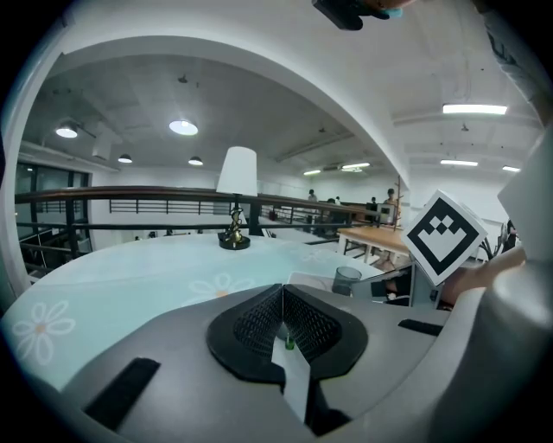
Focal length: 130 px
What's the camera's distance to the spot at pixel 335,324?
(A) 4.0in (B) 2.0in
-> B
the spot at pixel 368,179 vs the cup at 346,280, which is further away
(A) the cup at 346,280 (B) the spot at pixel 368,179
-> B
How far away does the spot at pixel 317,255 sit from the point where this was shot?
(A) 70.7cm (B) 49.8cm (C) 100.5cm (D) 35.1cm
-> B
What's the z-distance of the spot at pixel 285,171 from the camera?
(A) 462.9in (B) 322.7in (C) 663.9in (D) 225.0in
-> D
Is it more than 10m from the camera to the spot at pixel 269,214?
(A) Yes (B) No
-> B
